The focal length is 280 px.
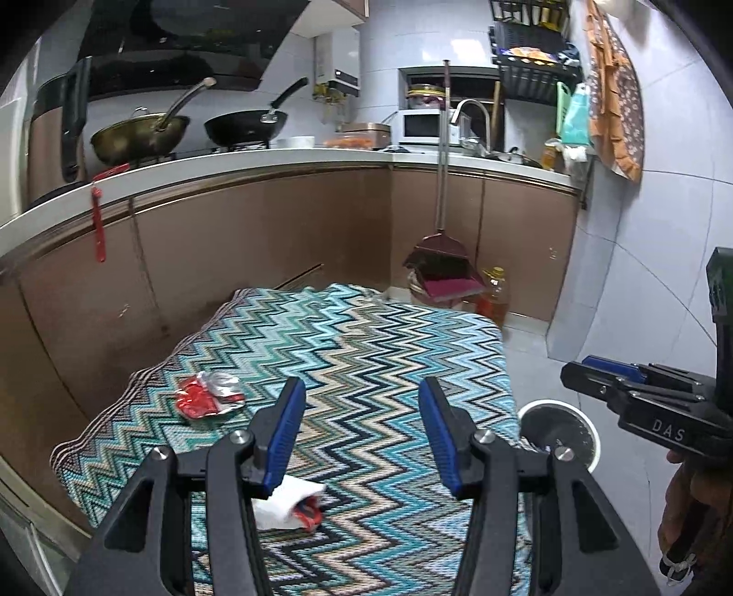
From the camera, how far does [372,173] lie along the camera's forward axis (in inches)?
43.38

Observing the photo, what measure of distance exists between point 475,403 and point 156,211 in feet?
2.061

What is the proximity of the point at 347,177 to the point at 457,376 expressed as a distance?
82.3cm

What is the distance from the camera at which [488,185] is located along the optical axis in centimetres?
107.9

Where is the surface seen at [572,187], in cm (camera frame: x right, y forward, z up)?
(89.2, 86.9, 51.8)

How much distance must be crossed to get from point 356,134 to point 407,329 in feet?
4.792

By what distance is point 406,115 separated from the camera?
5.036ft

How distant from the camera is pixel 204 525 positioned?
189mm

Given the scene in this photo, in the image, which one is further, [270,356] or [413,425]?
[270,356]

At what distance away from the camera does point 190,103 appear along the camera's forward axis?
757mm

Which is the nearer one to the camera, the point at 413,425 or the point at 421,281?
the point at 413,425

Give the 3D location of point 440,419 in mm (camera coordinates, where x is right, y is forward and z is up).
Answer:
(27, 90, -38)

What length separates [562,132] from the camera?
0.702m

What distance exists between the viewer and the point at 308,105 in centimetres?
134.9

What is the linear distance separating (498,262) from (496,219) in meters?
0.205

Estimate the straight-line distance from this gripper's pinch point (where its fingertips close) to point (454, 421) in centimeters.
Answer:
5.4

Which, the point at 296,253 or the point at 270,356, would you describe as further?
the point at 296,253

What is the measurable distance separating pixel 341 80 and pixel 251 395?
1.784 metres

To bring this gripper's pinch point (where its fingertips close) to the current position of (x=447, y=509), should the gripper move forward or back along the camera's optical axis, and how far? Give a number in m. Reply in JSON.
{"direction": "forward", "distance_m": 0.089}

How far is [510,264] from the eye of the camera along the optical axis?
1192mm

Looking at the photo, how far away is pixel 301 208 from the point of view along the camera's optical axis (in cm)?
78.4

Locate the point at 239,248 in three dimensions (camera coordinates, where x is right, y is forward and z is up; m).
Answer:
(-0.297, 0.621, 0.146)

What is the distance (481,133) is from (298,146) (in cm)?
114.3

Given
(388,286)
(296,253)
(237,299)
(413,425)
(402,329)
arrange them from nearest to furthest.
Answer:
(413,425)
(402,329)
(237,299)
(296,253)
(388,286)

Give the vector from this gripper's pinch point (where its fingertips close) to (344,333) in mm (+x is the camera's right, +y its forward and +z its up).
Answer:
(-32, 370, -8)

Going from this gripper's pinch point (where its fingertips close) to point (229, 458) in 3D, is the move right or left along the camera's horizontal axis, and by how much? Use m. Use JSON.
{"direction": "left", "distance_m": 0.038}

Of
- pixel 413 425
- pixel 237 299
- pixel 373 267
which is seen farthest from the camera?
pixel 373 267
